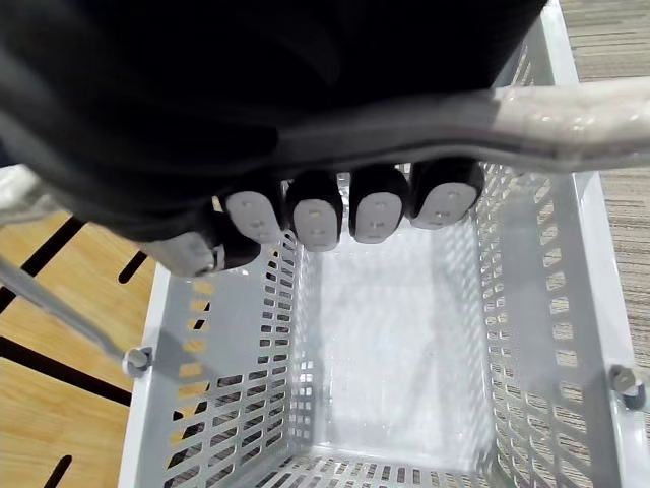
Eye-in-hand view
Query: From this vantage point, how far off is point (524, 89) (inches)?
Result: 2.7 in from the camera.
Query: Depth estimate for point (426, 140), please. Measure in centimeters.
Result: It's about 7.0 cm away.
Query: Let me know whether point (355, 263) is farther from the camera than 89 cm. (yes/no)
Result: no
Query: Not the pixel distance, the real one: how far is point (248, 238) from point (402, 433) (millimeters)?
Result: Estimated: 310 mm.
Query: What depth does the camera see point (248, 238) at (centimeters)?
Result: Its depth is about 10.0 cm.
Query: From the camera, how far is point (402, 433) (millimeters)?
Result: The depth is 317 mm.
